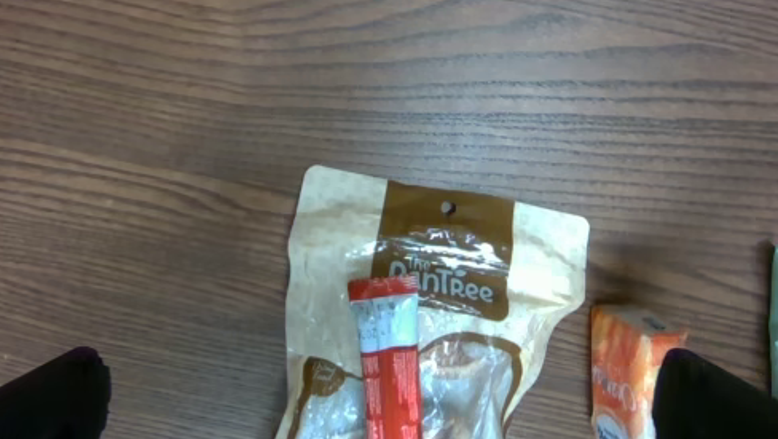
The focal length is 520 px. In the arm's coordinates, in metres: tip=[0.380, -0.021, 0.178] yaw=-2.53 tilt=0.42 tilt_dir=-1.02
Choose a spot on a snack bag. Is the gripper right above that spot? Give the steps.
Snack bag: at (491, 251)
Where the gripper would land: (365, 250)
Offset right in the picture ≈ 0.065 m
Offset up in the picture ≈ -0.001 m
Picture right, in the arm's axes = (cos(yaw), sin(yaw)) = (cos(-2.53), sin(-2.53)) = (-0.819, -0.574)
Picture up, in the arm's axes = (-sin(yaw), cos(yaw)) = (0.574, -0.819)
Move = offset right · picture right + offset up · picture up = 0.065 · (-0.819, -0.574) + (-0.001) · (0.574, -0.819) = (-0.054, -0.036) m
Goal = tip + move = (0.380, -0.021) + (-0.054, -0.036) = (0.326, -0.057) m
Distance to move = √((-0.054)² + (-0.036)²) = 0.065 m
Lined up (within 0.02 m)? 0.065 ≥ 0.02, so no
